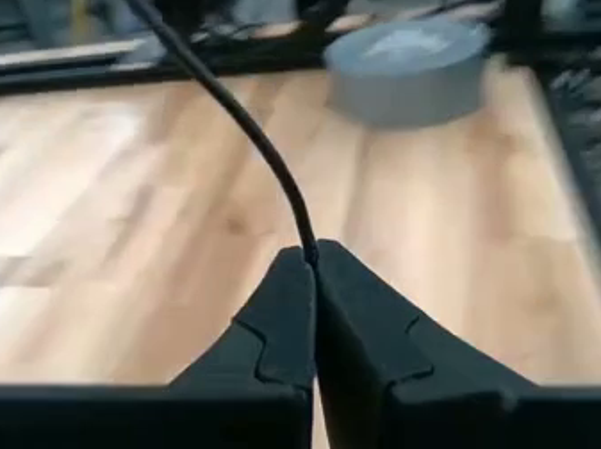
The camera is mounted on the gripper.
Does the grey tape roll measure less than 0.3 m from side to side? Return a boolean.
true
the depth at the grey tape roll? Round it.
Estimated at 0.47 m.
